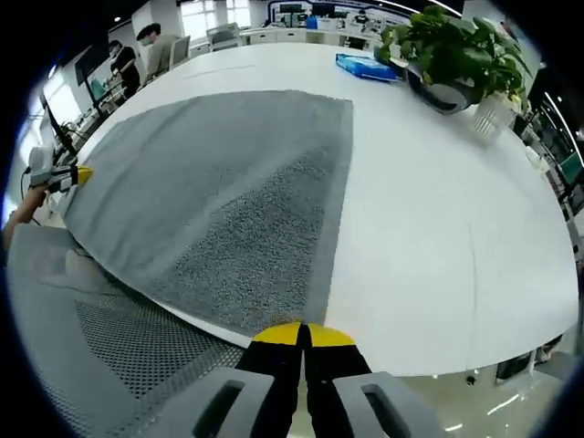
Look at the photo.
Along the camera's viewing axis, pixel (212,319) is 0.116 meters out.
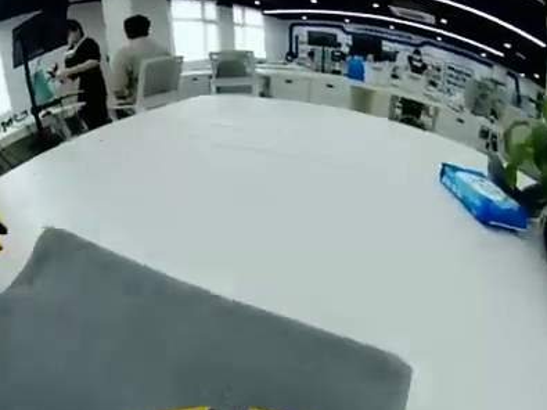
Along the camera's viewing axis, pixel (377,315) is 0.212 meters out.
